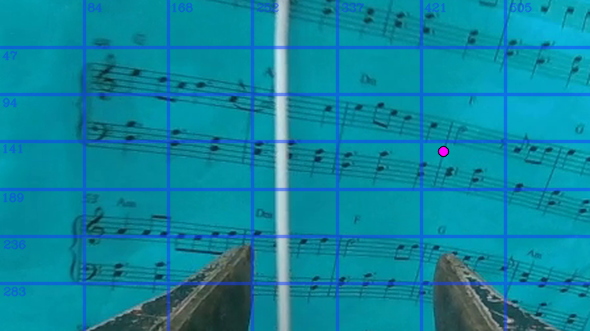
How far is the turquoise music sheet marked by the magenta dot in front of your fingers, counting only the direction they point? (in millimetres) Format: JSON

{"estimate_mm": 42}

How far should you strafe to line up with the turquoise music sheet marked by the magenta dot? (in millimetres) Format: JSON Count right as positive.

{"right_mm": 30}

